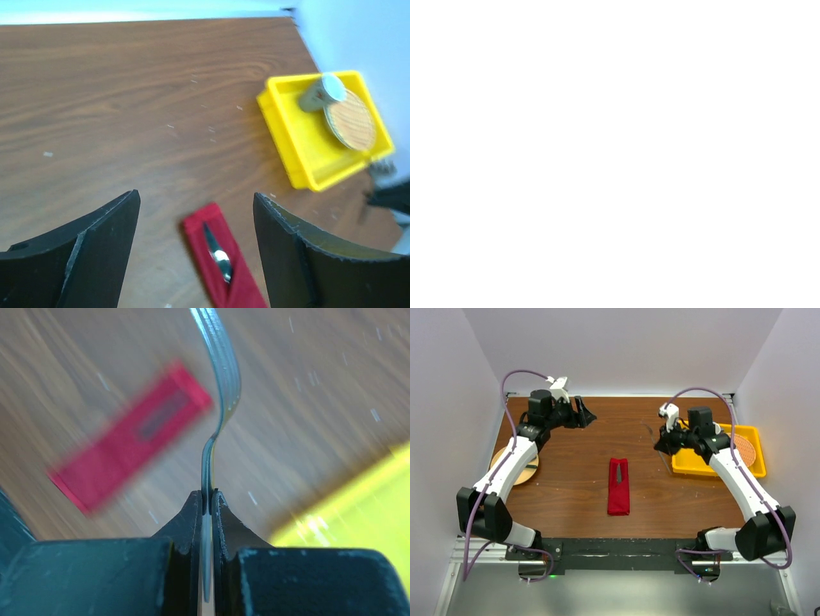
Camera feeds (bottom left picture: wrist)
Prompt: What's the biggest dimension of the case at column 128, row 450?
Response: 249 mm.

Prompt: Please check if the case at column 128, row 450's width goes beyond 150 mm.
Response: No.

Prompt: what depth is the case at column 128, row 450 at
Response: 344 mm.

